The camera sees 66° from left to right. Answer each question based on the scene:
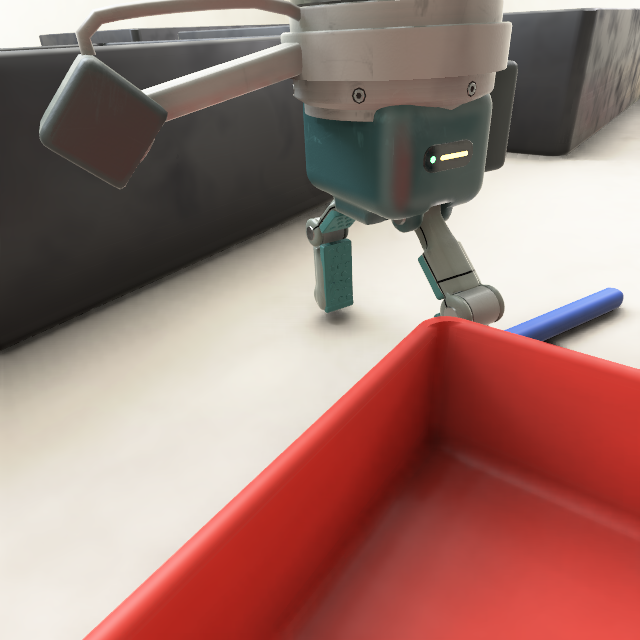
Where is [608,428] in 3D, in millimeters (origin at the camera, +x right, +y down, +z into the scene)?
(72, 27, 123)

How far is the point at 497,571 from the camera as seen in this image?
121 millimetres

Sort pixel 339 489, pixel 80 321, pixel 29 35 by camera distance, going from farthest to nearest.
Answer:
pixel 29 35 > pixel 80 321 > pixel 339 489

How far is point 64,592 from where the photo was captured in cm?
12.7

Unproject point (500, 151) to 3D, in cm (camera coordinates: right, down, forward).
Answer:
(6.4, -6.0, 17.6)

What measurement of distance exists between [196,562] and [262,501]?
0.050 feet

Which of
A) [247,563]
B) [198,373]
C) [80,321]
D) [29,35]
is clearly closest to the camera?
[247,563]

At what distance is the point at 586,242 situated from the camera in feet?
1.018

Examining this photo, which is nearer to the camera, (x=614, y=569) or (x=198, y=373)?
(x=614, y=569)

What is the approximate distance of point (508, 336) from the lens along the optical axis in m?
0.130

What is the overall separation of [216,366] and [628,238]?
27.1cm

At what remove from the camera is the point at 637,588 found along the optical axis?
116 mm

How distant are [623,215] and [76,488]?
374mm

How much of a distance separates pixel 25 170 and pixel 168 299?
88 mm

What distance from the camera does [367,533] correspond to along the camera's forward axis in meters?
0.131

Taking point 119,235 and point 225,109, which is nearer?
point 119,235

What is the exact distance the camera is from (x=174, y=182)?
27.4 centimetres

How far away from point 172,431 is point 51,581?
0.058m

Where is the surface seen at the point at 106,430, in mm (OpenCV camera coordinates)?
(-77, 40, 179)

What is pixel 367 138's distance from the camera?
0.145m

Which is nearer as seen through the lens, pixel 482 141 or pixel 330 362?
pixel 482 141

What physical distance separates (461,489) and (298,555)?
0.058 meters

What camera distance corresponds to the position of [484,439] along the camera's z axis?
0.149 meters
